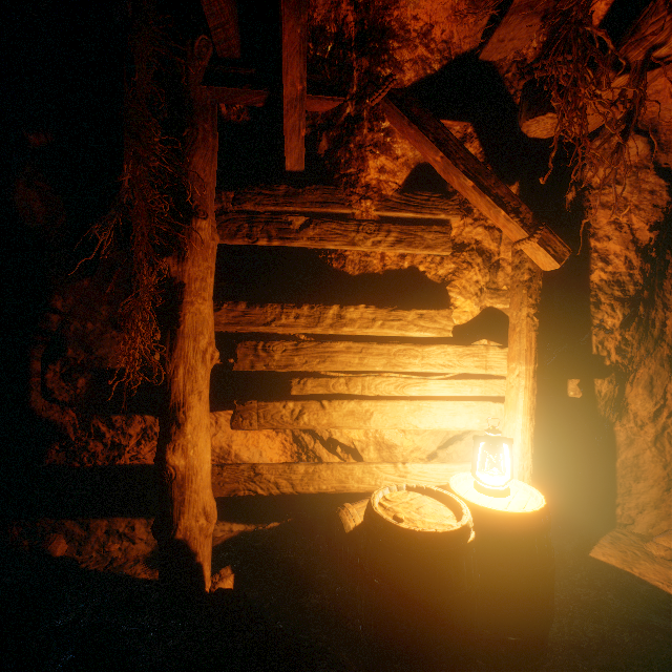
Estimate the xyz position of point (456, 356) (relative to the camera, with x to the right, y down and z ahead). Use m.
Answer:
(1.03, 0.18, 2.88)

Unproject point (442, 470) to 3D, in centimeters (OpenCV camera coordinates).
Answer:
(91, 115, 286)

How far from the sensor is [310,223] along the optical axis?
9.02 ft

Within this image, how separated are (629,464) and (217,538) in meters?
4.42

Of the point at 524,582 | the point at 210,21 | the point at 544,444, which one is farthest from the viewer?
the point at 544,444

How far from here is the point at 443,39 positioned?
2270 millimetres

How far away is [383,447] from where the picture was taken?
10.8 feet

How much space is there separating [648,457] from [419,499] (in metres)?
3.15

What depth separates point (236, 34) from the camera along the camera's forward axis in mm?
2305

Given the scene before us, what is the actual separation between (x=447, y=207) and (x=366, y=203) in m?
0.70

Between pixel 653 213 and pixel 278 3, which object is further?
pixel 653 213

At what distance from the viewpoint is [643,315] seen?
130 inches

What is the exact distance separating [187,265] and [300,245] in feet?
2.93

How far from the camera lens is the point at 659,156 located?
2803mm

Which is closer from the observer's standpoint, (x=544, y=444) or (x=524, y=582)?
(x=524, y=582)

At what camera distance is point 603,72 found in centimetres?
185

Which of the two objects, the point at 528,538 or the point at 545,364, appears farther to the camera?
the point at 545,364

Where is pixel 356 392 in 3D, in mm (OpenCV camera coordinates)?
(172, 472, 2822)

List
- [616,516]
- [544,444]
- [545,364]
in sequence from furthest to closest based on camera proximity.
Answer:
[616,516] → [544,444] → [545,364]

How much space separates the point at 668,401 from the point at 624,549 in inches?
62.7

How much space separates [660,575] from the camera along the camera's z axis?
3.03m

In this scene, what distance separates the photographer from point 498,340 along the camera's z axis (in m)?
3.21

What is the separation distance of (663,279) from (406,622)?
388 centimetres
